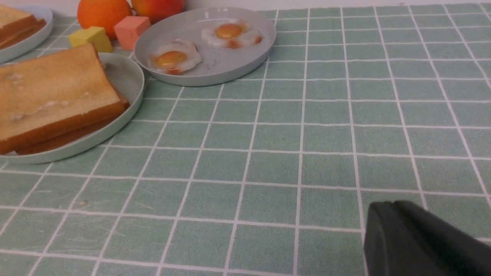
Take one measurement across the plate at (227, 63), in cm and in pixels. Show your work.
Physical span ~ 18.1 cm
Edges: (135, 57), (275, 37)
Span in pixels = sqrt((275 - 135)**2 + (57 - 37)**2) = 141 px
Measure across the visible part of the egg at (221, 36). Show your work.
Physical span ~ 7.7 cm
Edges: (203, 40), (257, 29)
Span in pixels = sqrt((257 - 203)**2 + (40 - 29)**2) = 55 px
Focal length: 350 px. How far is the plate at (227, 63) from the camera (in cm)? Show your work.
Depth = focal length * physical span / span in pixels = 350 * 18.1 / 141 = 44.9 cm
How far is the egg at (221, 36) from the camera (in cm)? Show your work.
Depth = focal length * physical span / span in pixels = 350 * 7.7 / 55 = 49.0 cm
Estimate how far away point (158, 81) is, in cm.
43.2
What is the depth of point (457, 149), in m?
0.303
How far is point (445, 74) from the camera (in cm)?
38.2
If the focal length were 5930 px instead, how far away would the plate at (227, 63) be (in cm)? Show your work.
Depth = focal length * physical span / span in pixels = 5930 * 18.1 / 141 = 761.2 cm
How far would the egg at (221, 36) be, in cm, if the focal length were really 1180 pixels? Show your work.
Depth = focal length * physical span / span in pixels = 1180 * 7.7 / 55 = 165.2 cm
